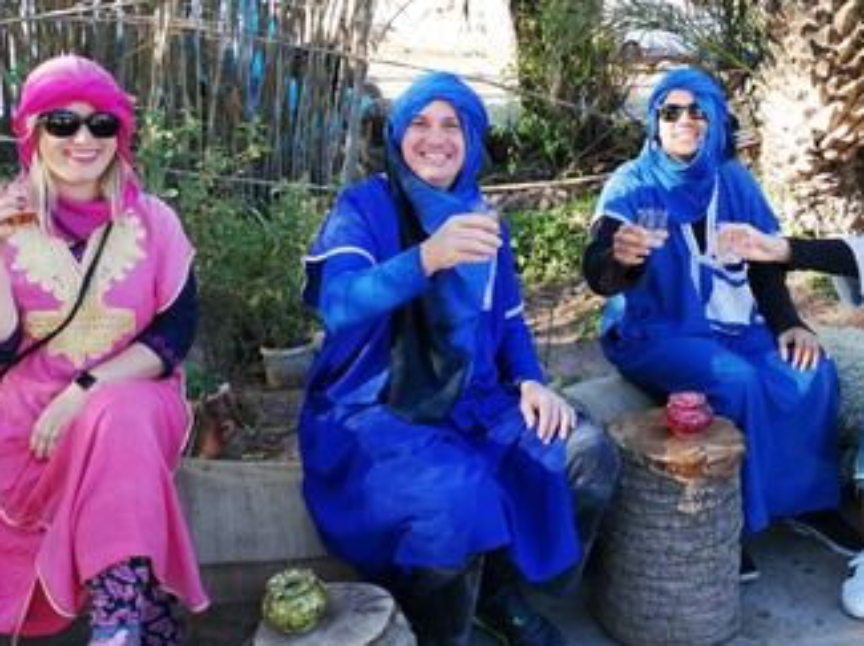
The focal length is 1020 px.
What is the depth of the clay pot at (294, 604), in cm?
214.5
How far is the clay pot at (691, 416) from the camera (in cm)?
281.8
